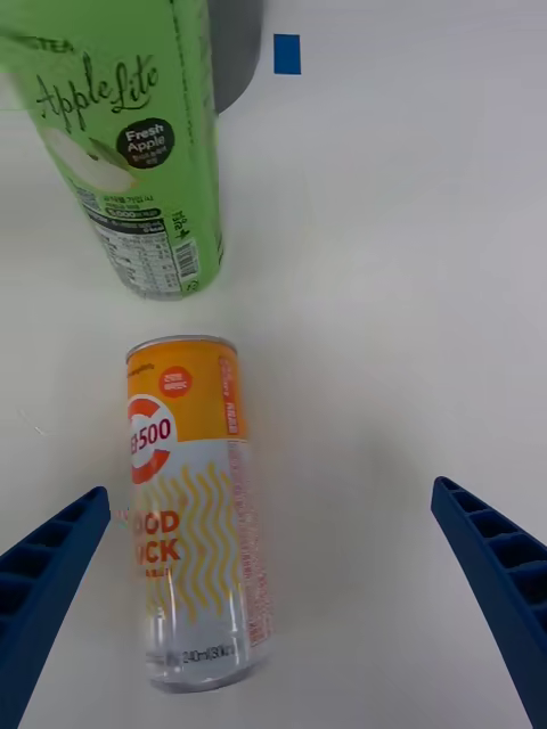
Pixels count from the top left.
### How wide is the slim orange-and-white can, for grasping purposes? [centimetres] Return JSON.
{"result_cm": 5}

